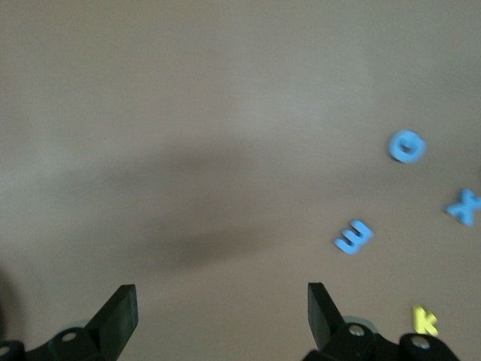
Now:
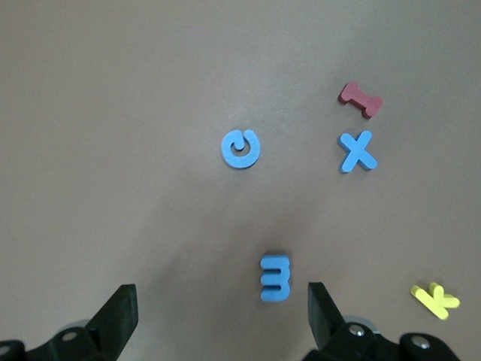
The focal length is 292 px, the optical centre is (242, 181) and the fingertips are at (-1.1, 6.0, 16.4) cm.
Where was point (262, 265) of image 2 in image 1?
[353, 223]
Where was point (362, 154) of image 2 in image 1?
[467, 211]
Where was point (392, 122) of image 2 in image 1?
out of view
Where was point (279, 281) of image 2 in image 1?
[354, 240]
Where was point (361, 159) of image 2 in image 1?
[464, 213]
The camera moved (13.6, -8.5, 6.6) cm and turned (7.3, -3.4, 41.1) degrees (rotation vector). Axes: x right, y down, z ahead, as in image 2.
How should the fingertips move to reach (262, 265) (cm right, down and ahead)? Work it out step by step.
In image 1: (353, 223)
Lens distortion: small
With the camera's turn undone = (353, 223) rotated by (-7.3, 3.4, -41.1) degrees = (386, 167)
Disparity in x = 386 - 262 = 124 px
Pixels from centre = 386 - 242 = 144 px
Depth = (focal length * move right - pixels from centre * move ahead) / disparity = (292 * 13.6 - 144 * 6.6) / 124 = (3971.2 - 950.4) / 124 = 3020.8 / 124 = 24.4 cm
Right of the camera = (x - centre x) * depth / focal length = (262 - 242) * 24.4 / 292 = 1.7 cm
Down from the camera = (y - centre y) * depth / focal length = (265 - 181) * 24.4 / 292 = 7.0 cm
From the fingertips = (right, down, depth) - fingertips = (1.7, 7.0, 24.4) - (-1.1, 6.0, 16.4) = (2.8, 1.0, 8.0) cm
Is that point where the fingertips would close? no
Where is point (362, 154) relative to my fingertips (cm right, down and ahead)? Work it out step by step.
In image 1: (467, 211)
Lens distortion: small
With the camera's turn undone = (467, 211) rotated by (-7.3, 3.4, -41.1) degrees = (466, 80)
Disparity in x = 466 - 362 = 104 px
Pixels from centre = 466 - 242 = 224 px
Depth = (focal length * move right - pixels from centre * move ahead) / disparity = (292 * 13.6 - 224 * 6.6) / 104 = (3971.2 - 1478.4) / 104 = 2492.8 / 104 = 24.0 cm
Right of the camera = (x - centre x) * depth / focal length = (362 - 242) * 24.0 / 292 = 9.9 cm
Down from the camera = (y - centre y) * depth / focal length = (154 - 181) * 24.0 / 292 = -2.2 cm
From the fingertips = (right, down, depth) - fingertips = (9.9, -2.2, 24.0) - (-1.1, 6.0, 16.4) = (11.0, -8.2, 7.6) cm
Is that point where the fingertips would close? no
